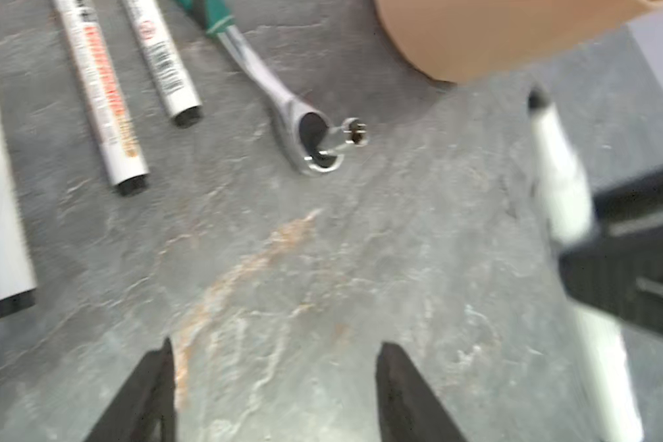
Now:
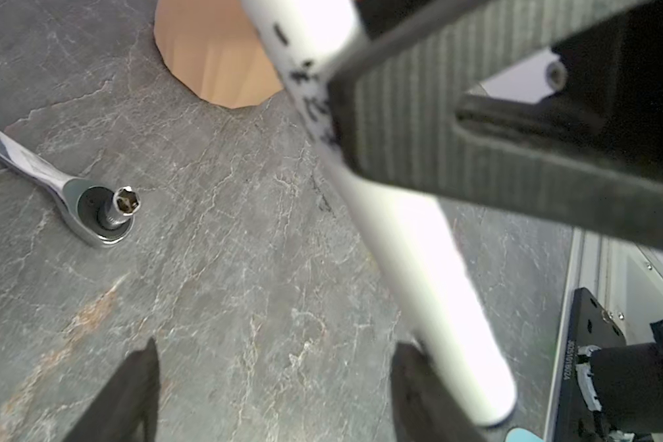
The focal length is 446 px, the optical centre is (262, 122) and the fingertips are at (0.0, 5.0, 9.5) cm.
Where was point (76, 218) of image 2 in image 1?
[294, 137]
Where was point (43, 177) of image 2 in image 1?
[271, 89]
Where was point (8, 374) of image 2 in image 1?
[215, 262]
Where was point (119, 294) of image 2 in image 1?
[313, 225]
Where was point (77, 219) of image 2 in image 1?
[295, 138]
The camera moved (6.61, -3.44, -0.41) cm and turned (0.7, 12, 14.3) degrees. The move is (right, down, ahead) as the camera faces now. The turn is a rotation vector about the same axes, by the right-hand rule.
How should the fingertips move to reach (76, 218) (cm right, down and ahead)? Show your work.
Same point in image 1: (294, 137)
Lens distortion: small
Corrected for the turn = (294, 137) rotated by (-0.7, -12, -14.3) degrees = (205, 146)
Parallax in x = 205 - 76 = 129 px
Pixels from centre = 205 - 262 = -57 px
Depth = (focal length * move right - pixels from centre * move ahead) / parallax = (446 * 6.61 - (-57) * (-0.41)) / 129 = (2948.06 - 23.37) / 129 = 2924.69 / 129 = 22.7 cm
Right of the camera ~ -9.5 cm
Down from the camera ~ 4.6 cm
From the fingertips = (right, down, depth) - fingertips = (-9.5, 4.6, 22.7) - (0.0, 5.0, 9.5) = (-9.5, -0.4, 13.2) cm
Between the fingers? no
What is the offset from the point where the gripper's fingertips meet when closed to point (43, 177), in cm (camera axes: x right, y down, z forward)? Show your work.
Same point in image 1: (271, 89)
Lens distortion: small
Corrected for the turn = (271, 89) rotated by (-0.7, -12, -14.3) degrees = (170, 104)
Parallax in x = 170 - 43 = 127 px
Pixels from centre = 170 - 262 = -92 px
Depth = (focal length * move right - pixels from centre * move ahead) / parallax = (446 * 6.61 - (-92) * (-0.41)) / 127 = (2948.06 - 37.72) / 127 = 2910.34 / 127 = 22.9 cm
Right of the camera = (x - centre x) * depth / focal length = (43 - 262) * 22.9 / 446 = -11.2 cm
Down from the camera = (y - centre y) * depth / focal length = (177 - 122) * 22.9 / 446 = 2.8 cm
From the fingertips = (right, down, depth) - fingertips = (-11.2, 2.8, 22.9) - (0.0, 5.0, 9.5) = (-11.2, -2.2, 13.4) cm
Between the fingers? no
